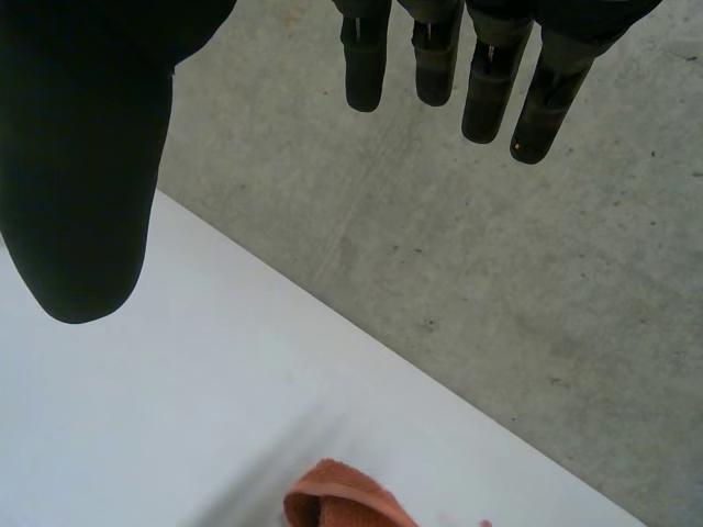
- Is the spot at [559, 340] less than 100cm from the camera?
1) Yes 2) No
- 1
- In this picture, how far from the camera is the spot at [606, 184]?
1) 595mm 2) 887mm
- 1
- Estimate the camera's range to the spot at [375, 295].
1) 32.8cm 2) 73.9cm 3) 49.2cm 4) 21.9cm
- 2
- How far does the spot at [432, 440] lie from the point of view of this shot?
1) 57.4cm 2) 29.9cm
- 1
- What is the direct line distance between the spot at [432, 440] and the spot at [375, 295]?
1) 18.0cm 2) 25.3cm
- 2
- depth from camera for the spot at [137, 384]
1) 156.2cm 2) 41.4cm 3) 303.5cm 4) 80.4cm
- 2
